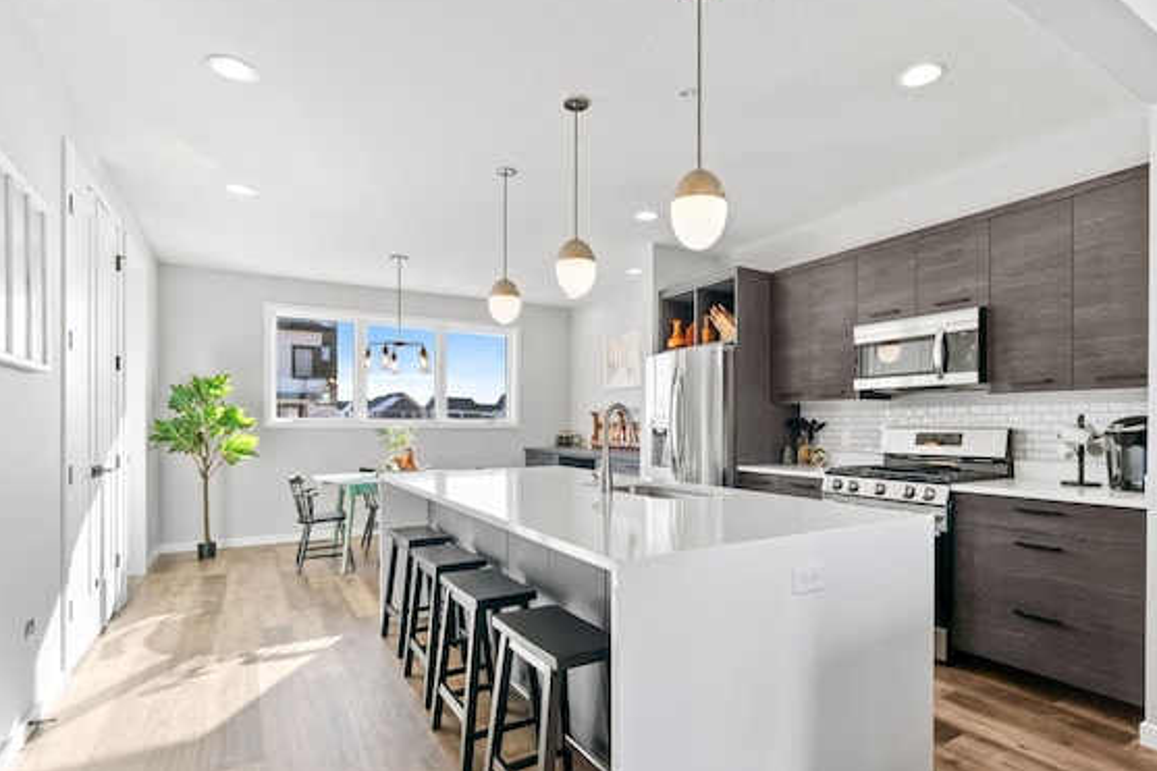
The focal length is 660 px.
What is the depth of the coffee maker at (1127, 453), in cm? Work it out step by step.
Edge pixels: (1125, 416), (1125, 491)
Physical span ≈ 34.0 cm
Span in pixels = 491 - 416 = 75 px
Distance from the camera = focal length · physical span / span in pixels = 660 · 34.0 / 75 = 299.2 cm
